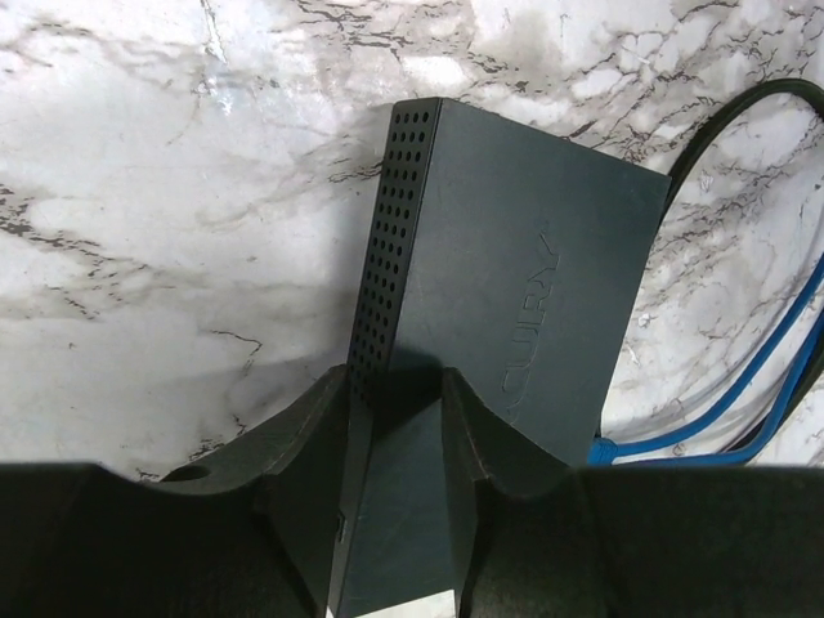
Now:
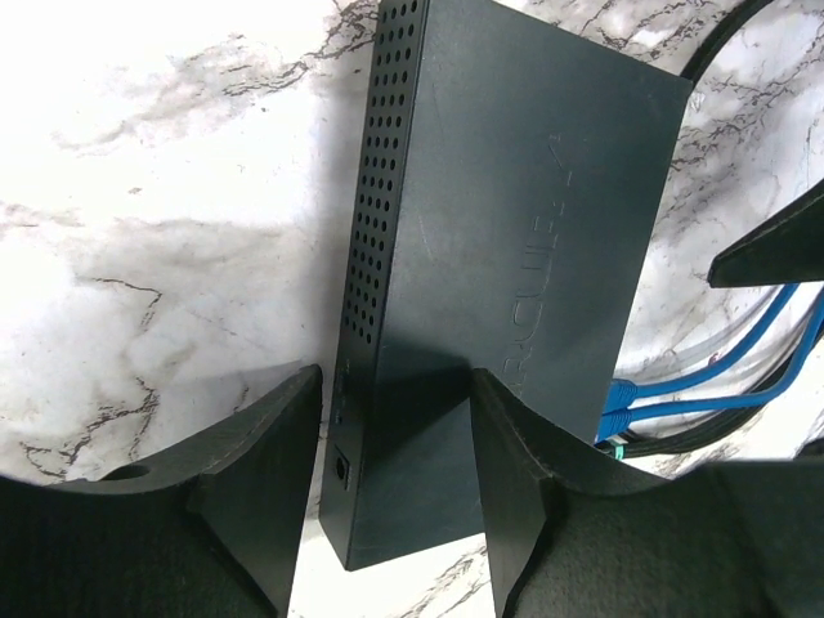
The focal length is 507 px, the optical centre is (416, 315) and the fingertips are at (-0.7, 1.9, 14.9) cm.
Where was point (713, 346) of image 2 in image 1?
[713, 396]
